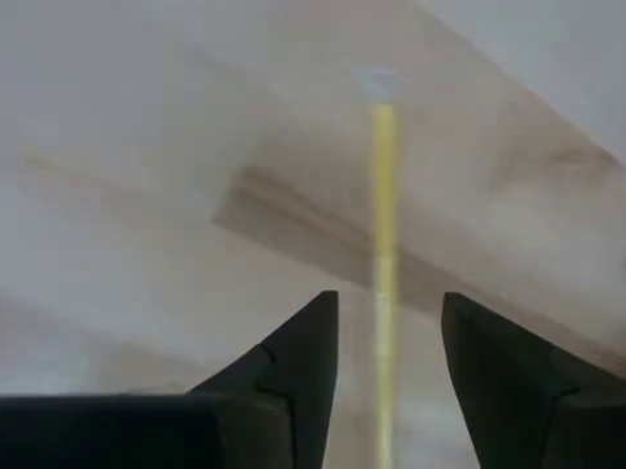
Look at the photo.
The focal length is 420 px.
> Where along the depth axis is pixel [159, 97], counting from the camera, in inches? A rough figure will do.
The range from the camera to pixel [159, 97] is 7 in.
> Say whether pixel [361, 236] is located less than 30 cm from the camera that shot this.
Yes
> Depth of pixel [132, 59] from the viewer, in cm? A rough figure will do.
The range from the camera to pixel [132, 59] is 16 cm.
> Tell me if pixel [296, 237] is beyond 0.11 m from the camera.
Yes
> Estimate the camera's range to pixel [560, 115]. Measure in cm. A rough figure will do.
The depth of pixel [560, 115] is 17 cm.
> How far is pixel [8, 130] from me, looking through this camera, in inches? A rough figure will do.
The z-distance from the camera to pixel [8, 130] is 7 in.
